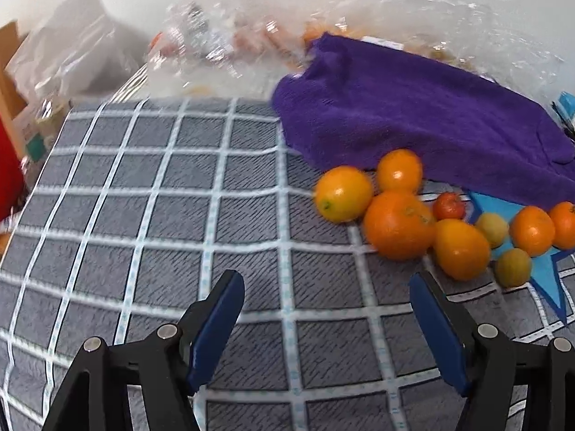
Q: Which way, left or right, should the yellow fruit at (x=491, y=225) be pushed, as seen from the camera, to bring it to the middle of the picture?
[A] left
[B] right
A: A
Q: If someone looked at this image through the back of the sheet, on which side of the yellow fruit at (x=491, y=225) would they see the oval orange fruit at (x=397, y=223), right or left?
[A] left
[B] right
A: B
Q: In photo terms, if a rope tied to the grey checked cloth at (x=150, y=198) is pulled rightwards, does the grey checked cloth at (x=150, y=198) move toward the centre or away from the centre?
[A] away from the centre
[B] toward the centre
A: B
